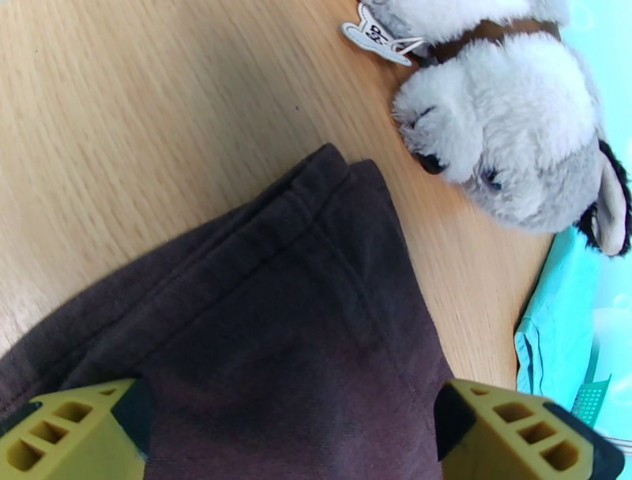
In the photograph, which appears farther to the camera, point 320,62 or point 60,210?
point 320,62

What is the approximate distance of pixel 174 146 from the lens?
0.321 ft

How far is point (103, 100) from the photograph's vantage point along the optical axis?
0.09 m

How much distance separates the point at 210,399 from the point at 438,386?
126 millimetres

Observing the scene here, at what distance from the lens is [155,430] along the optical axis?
89 millimetres

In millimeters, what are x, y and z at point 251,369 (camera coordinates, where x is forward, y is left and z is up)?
(108, 16, -44)

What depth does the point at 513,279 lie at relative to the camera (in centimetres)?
21.2

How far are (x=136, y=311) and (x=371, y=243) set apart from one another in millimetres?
91

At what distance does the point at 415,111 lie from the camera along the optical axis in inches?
4.83

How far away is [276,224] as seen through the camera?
113mm

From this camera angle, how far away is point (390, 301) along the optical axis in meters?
0.14

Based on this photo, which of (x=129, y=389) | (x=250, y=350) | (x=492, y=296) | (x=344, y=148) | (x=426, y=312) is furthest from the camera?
(x=492, y=296)

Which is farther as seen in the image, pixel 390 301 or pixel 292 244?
pixel 390 301

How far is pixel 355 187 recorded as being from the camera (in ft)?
0.42

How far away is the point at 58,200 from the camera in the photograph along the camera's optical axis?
80 millimetres

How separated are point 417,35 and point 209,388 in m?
0.17

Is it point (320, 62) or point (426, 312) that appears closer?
point (320, 62)

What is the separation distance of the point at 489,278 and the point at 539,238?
113 millimetres

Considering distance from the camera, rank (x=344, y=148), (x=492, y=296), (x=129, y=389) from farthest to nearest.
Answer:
(x=492, y=296), (x=344, y=148), (x=129, y=389)

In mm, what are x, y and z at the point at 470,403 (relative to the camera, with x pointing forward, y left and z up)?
(68, -44, -40)

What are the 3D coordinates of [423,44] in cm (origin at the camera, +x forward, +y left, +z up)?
(12.3, -5.8, 9.2)

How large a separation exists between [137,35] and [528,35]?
5.75 inches

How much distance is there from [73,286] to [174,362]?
0.133 feet
